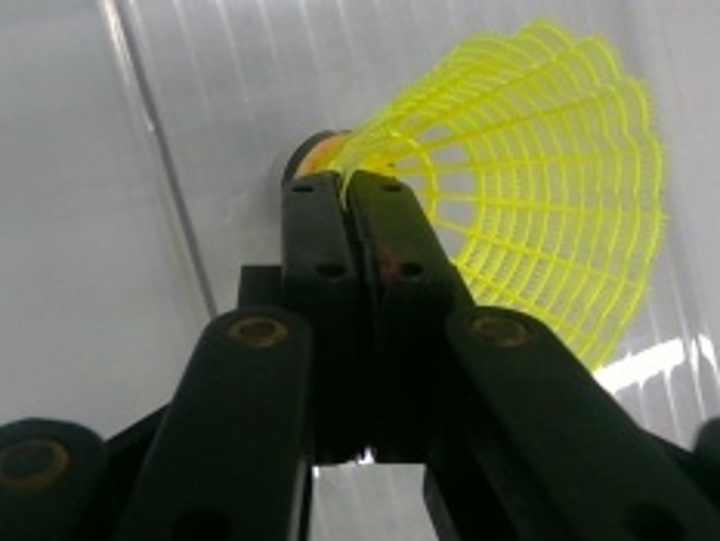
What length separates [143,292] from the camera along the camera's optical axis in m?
0.164

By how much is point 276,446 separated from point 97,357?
11.4 centimetres

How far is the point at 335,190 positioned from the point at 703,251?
0.142m

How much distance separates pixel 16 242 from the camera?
0.154m

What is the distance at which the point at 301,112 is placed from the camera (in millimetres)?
176

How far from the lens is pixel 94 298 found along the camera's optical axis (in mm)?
160

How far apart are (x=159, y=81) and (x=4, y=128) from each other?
3.8 centimetres

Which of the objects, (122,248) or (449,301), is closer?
(449,301)

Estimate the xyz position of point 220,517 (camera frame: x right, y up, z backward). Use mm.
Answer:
(-11, -20, -54)

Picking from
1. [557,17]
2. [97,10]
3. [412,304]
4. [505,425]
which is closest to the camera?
[505,425]

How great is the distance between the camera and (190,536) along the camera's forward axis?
0.054 meters

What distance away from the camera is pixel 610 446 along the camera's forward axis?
0.211 ft

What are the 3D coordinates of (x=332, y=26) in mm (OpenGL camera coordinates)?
(-8, 65, -178)

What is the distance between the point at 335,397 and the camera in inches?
3.55

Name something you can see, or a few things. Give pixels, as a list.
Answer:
- yellow shuttlecock (526, 193)

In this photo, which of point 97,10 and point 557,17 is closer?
point 97,10

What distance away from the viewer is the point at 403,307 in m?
0.089
